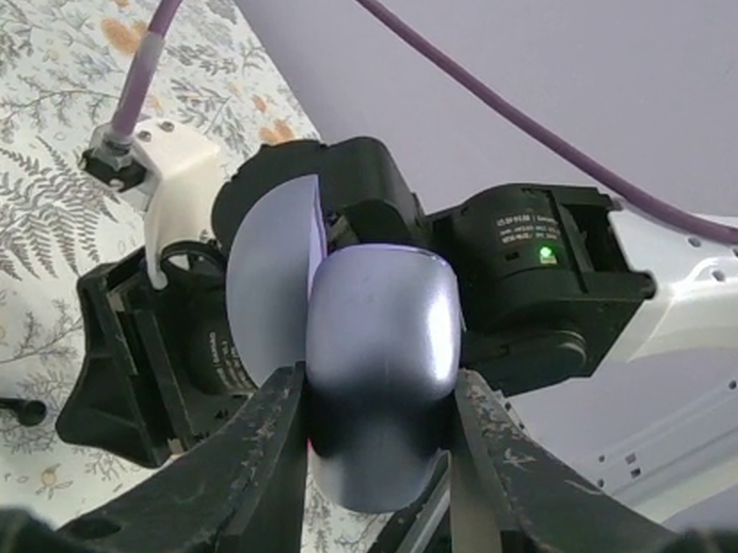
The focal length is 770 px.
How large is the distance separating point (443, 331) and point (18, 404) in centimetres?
35.7

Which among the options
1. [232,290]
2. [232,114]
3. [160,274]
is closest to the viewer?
[232,290]

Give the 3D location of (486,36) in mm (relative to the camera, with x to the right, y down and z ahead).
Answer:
(128, -260, 829)

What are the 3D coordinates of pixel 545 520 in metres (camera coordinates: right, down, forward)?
(0.018, 0.025, 0.077)

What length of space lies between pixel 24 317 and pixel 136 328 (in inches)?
5.55

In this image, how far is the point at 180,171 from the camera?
1.107 feet

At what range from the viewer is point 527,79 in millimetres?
824

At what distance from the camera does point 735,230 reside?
33.5 cm

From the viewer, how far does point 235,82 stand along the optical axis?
79.8 centimetres

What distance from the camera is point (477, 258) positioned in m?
0.315

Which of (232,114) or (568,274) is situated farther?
(232,114)

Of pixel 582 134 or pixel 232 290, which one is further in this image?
pixel 582 134

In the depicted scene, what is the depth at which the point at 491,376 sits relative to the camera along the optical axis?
1.024 ft

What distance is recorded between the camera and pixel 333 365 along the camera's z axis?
0.408ft

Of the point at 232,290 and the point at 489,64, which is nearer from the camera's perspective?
the point at 232,290

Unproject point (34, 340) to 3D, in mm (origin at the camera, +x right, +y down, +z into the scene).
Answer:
(-193, 37, 446)

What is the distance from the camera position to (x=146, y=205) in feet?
1.122

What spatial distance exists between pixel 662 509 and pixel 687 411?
7.1 centimetres

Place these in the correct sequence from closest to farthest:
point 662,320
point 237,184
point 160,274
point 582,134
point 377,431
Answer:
point 377,431 → point 237,184 → point 662,320 → point 160,274 → point 582,134

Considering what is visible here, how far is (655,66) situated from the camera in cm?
77.3

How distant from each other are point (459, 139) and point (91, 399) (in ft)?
1.909

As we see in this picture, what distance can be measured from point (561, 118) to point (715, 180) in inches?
6.77

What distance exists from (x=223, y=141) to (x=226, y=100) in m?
0.067
